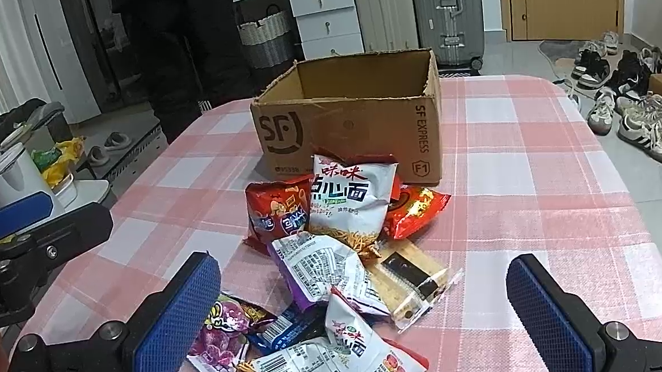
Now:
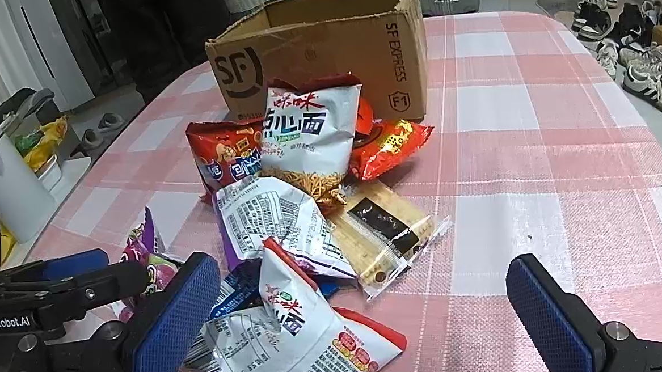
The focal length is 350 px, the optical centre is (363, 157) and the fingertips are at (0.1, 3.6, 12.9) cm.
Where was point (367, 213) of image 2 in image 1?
[396, 264]
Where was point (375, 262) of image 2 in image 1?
[404, 303]
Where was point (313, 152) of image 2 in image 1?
[357, 215]
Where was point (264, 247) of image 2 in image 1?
[331, 293]
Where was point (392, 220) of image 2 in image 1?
[416, 270]
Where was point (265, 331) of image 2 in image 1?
[338, 354]
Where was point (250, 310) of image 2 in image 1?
[317, 339]
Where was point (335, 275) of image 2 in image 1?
[374, 313]
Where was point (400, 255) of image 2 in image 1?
[424, 298]
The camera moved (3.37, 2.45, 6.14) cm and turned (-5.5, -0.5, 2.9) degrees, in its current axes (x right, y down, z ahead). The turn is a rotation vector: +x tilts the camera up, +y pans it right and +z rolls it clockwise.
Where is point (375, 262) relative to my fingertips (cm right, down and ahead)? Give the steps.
Match in image 1: (404, 303)
Lens distortion: too large to triangulate
Estimated depth ≈ 21.2 cm
Right of the camera = (x - centre x) · depth / focal length = (375 - 363) · 21.2 / 350 = 0.7 cm
Down from the camera = (y - centre y) · depth / focal length = (262 - 157) · 21.2 / 350 = 6.4 cm
Offset = (right, down, depth) - fingertips = (0.7, 6.4, 21.2) - (0.1, 3.6, 12.9) = (0.6, 2.8, 8.3) cm
Is that point where the fingertips would close? no
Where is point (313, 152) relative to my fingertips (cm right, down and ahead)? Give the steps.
Match in image 1: (357, 215)
Lens distortion: small
Without the rotation = (357, 215) rotated by (5.5, 0.5, -2.9) degrees = (362, 181)
Shift in x = 362 - 313 = 49 px
Pixels from centre = 362 - 363 = -1 px
Depth = (focal length · move right - pixels from centre · move ahead) / shift = (350 · 3.37 - (-1) · 6.14) / 49 = (1179.5 - (-6.14)) / 49 = 1185.64 / 49 = 24.2 cm
Right of the camera = (x - centre x) · depth / focal length = (313 - 363) · 24.2 / 350 = -3.5 cm
Down from the camera = (y - centre y) · depth / focal length = (152 - 157) · 24.2 / 350 = -0.3 cm
Offset = (right, down, depth) - fingertips = (-3.5, -0.3, 24.2) - (0.1, 3.6, 12.9) = (-3.6, -3.9, 11.3) cm
Is that point where the fingertips would close? no
